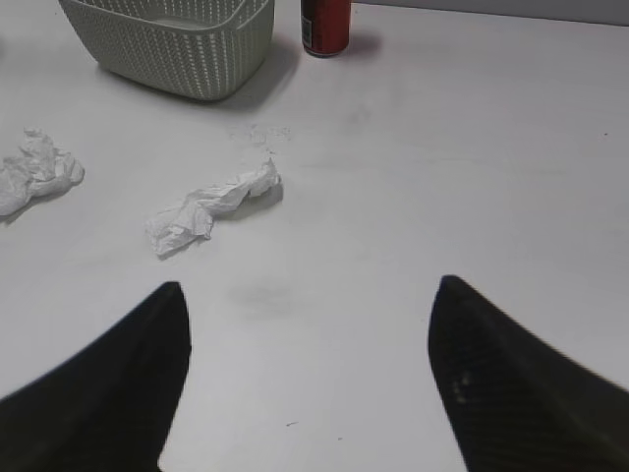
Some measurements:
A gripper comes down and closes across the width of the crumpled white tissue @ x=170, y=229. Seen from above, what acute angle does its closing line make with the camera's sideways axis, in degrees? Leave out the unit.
65
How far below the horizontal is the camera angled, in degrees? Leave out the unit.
53
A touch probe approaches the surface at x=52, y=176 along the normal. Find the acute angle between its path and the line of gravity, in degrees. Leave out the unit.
23
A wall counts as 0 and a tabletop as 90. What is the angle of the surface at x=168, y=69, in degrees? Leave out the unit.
2
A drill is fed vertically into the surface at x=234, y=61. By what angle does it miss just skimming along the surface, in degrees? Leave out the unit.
12
